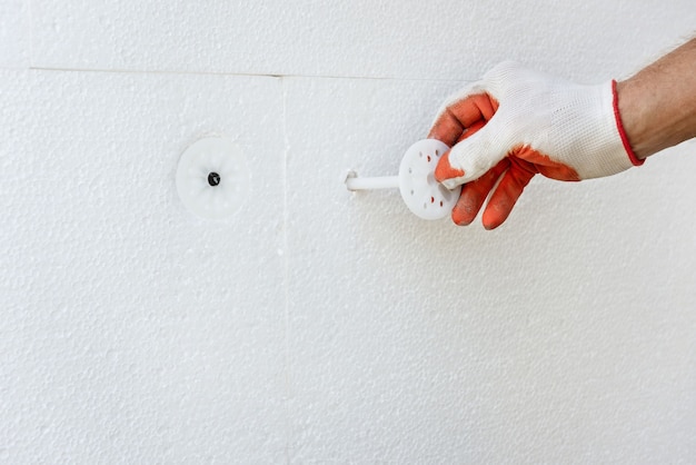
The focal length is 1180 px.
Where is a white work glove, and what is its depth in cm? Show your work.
Location: (526, 138)
Endpoints: (441, 158), (617, 116)
Apparent size = sqrt((617 - 441)**2 + (158 - 116)**2) = 181 px
Actual size ~ 13.3 cm
Distance from the camera = focal length * actual size / apparent size = 1180 * 13.3 / 181 = 86.7 cm
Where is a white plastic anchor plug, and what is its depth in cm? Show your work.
Location: (416, 181)
Endpoints: (348, 172), (460, 188)
Apparent size = sqrt((460 - 348)**2 + (188 - 172)**2) = 113 px
Actual size ~ 8.5 cm
Distance from the camera = focal length * actual size / apparent size = 1180 * 8.5 / 113 = 88.8 cm
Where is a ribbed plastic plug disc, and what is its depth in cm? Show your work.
Location: (212, 178)
Endpoints: (212, 137), (212, 218)
Apparent size = 218 - 137 = 81 px
Actual size ~ 6.0 cm
Distance from the camera = focal length * actual size / apparent size = 1180 * 6.0 / 81 = 87.4 cm
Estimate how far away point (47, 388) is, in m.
0.817
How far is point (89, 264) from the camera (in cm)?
82.5
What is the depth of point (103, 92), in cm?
82.2
